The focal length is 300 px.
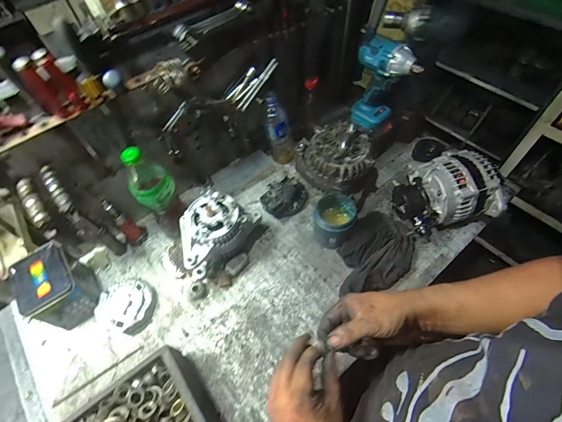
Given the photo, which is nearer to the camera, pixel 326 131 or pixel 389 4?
pixel 326 131

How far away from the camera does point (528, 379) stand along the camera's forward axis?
0.763 ft

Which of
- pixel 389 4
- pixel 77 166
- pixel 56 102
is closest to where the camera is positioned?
pixel 56 102

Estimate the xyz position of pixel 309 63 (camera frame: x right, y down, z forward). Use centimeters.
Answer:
(7.5, -38.3, 79.2)

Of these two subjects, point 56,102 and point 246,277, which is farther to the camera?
point 246,277

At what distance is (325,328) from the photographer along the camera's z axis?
0.449 meters

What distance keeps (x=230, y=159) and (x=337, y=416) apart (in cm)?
73.1

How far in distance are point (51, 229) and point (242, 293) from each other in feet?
1.220

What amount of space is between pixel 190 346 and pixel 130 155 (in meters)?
0.390

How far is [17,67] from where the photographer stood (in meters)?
0.404

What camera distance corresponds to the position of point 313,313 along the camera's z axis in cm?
63.6

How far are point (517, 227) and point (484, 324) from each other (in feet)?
4.058

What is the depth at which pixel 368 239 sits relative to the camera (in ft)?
2.209

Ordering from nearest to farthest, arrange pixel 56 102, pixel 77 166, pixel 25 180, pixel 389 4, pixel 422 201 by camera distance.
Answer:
1. pixel 56 102
2. pixel 25 180
3. pixel 77 166
4. pixel 422 201
5. pixel 389 4

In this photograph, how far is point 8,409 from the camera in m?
0.620

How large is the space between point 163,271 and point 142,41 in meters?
0.471

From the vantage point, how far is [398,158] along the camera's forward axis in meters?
0.855

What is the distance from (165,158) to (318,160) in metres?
0.362

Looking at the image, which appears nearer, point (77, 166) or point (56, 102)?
point (56, 102)

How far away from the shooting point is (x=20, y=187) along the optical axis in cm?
53.0

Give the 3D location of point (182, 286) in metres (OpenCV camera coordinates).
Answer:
(-0.226, 0.172, 0.696)

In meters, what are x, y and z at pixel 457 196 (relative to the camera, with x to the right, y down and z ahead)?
(0.360, -0.030, 0.621)

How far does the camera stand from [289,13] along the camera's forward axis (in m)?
0.653
